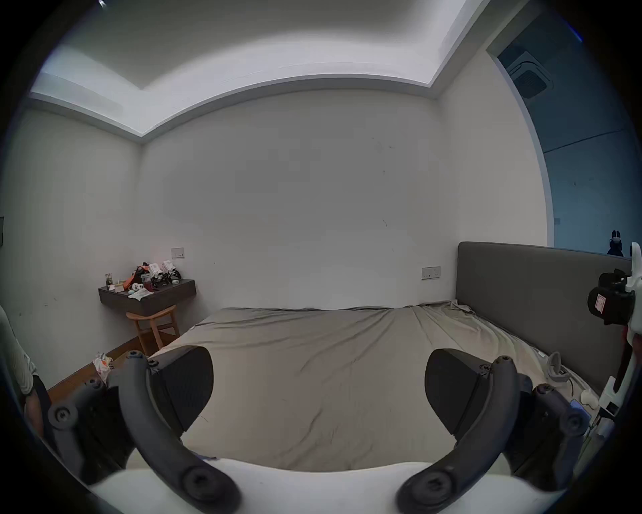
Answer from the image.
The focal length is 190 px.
The spot at (438, 280) is at a depth of 136 cm.
The Euclidean distance from the spot at (260, 265) to the spot at (308, 176) measures 77 cm.
As far as I can tell, the spot at (310, 94) is 124 cm from the camera.
The depth of the spot at (308, 176) is 133 cm.
The distance between the lens and the spot at (399, 241) is 135 cm.
